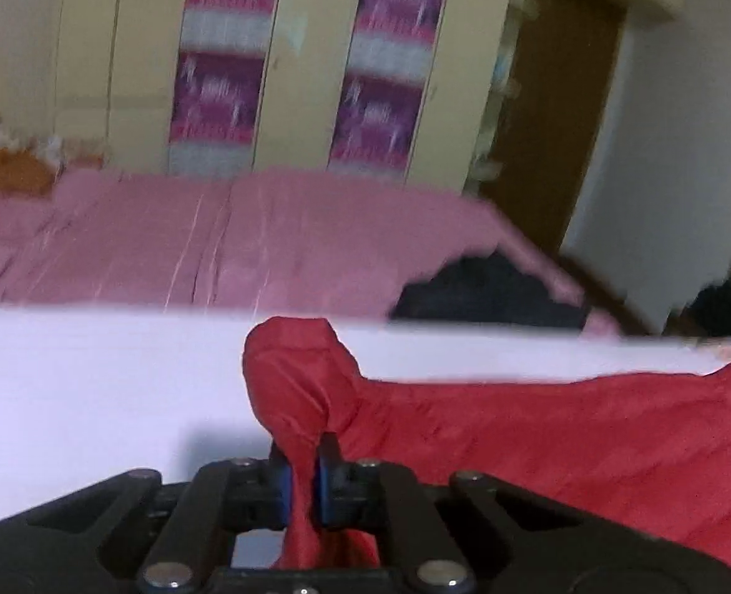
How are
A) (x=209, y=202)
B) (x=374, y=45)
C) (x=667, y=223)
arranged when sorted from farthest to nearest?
1. (x=667, y=223)
2. (x=374, y=45)
3. (x=209, y=202)

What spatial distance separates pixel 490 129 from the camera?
8.838 ft

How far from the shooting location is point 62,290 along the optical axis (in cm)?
70.9

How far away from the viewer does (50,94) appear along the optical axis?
1.53 meters

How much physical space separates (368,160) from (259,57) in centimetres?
73.9

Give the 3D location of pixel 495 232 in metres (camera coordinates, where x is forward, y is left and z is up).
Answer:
(1.605, -0.475, 0.236)

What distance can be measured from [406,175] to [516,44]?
1192 millimetres

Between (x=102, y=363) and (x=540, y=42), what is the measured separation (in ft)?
9.99

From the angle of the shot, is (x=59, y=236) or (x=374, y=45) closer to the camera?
(x=59, y=236)

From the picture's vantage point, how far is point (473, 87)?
215.9 centimetres

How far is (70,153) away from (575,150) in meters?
3.07

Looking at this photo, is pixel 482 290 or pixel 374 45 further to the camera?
pixel 374 45

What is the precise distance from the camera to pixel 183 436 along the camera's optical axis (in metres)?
0.20

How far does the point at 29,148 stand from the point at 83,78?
29.69 inches

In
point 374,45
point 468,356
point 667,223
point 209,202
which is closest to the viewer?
point 468,356

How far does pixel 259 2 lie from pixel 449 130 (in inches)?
44.78

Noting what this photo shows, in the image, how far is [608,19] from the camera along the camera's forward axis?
243.0 centimetres

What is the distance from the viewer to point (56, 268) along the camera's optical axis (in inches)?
30.15

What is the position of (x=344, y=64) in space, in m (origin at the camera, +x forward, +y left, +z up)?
(1.955, 0.073, 1.091)

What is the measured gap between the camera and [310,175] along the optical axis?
1650 mm

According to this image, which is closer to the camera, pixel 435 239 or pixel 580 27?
pixel 435 239

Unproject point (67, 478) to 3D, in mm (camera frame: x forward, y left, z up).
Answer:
(152, 124, -76)

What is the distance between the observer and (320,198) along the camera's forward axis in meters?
1.44
